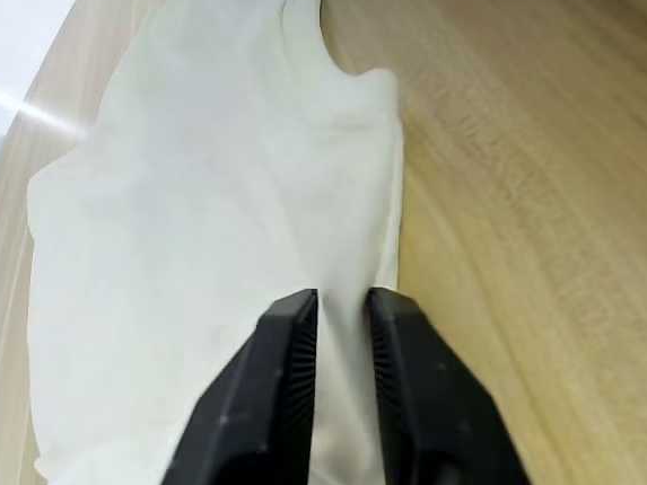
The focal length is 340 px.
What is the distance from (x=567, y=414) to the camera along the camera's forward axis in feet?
0.248

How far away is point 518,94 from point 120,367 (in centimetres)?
20.2

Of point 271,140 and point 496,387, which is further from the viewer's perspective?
point 271,140

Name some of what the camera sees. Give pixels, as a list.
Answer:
- T-shirt [194,223]

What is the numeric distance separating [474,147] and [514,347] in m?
0.059

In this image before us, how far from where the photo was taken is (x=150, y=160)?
208mm

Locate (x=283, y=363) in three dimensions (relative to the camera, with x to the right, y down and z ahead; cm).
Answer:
(-0.7, 2.3, 6.3)

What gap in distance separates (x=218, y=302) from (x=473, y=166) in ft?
0.364

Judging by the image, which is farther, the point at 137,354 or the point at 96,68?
the point at 96,68

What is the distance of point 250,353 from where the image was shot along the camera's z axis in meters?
0.066

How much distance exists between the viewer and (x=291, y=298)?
3.53 inches

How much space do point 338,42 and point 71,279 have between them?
0.208m

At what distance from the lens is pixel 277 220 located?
13.8 centimetres

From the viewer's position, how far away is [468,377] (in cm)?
6.0

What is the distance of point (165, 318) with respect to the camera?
0.163 m

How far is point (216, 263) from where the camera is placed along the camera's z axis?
0.506 ft

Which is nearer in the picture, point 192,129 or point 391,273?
point 391,273

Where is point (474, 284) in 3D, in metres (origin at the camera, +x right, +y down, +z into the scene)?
(0.042, 0.012, 0.094)
